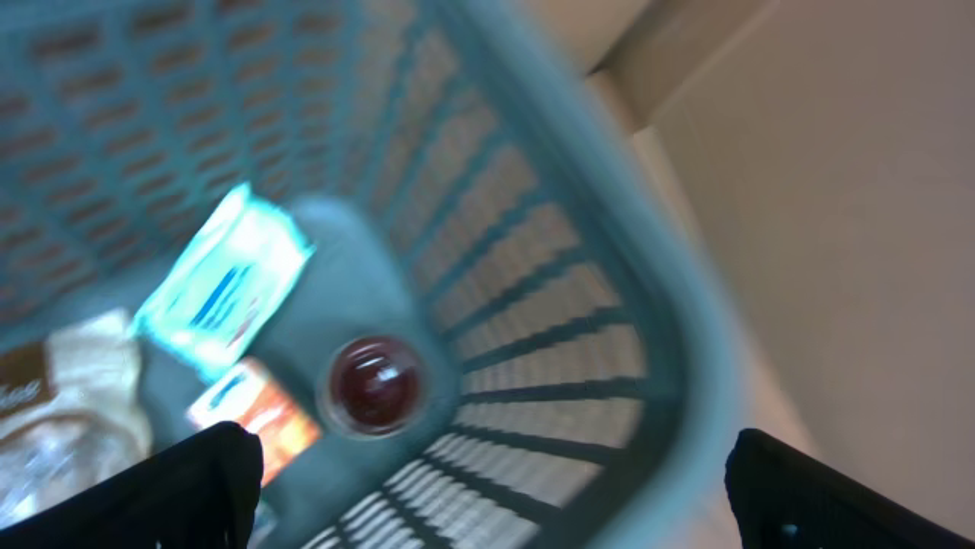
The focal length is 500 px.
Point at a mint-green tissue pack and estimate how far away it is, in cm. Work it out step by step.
Pixel: (232, 279)
Opposite edges: (175, 353), (281, 210)
Apparent size = √((281 - 175)² + (353 - 210)²) = 178 px
True size ≈ 12.3 cm
Distance from the camera = focal length · true size / apparent size = 500 · 12.3 / 178 = 34.6 cm
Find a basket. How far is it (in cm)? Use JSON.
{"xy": [393, 112], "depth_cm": 30.3}
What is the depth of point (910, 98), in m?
0.40
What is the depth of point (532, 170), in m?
0.23
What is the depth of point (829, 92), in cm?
45.3
